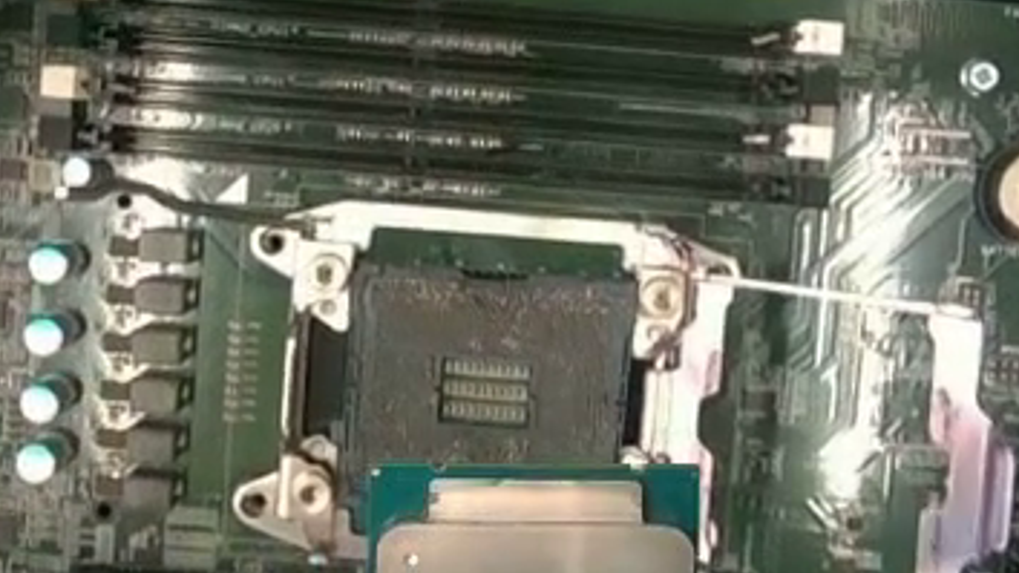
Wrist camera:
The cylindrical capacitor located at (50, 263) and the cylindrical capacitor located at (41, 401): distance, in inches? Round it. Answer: 1
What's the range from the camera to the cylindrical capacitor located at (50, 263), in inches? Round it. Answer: 9
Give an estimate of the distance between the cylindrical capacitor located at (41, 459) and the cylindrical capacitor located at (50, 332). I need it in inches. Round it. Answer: 1
